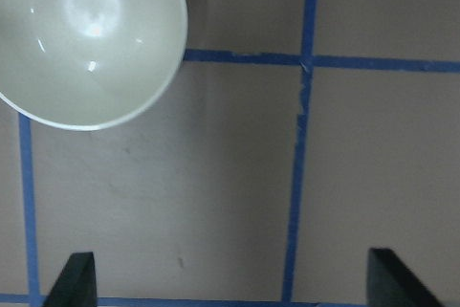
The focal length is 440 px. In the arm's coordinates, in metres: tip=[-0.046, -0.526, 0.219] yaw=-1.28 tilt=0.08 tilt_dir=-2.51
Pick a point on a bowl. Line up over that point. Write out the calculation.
Bowl: at (73, 8)
Going straight down, the gripper lands at: (202, 115)
Gap right in the image ≈ -0.104 m
Gap up in the image ≈ 0.094 m
Image right, in the arm's axes = (cos(yaw), sin(yaw)) = (cos(-1.28), sin(-1.28)) = (0.287, -0.958)
Image up, in the arm's axes = (-sin(yaw), cos(yaw)) = (0.958, 0.287)
Move = gap right · image right + gap up · image up = -0.104 · (0.287, -0.958) + 0.094 · (0.958, 0.287) = (0.060, 0.127) m
New position = tip + move = (-0.046, -0.526) + (0.060, 0.127) = (0.014, -0.399) m
Length of the move = √(0.060² + 0.127²) = 0.140 m
Lined up to begin with (within 0.02 m)? 0.140 ≥ 0.02, so no
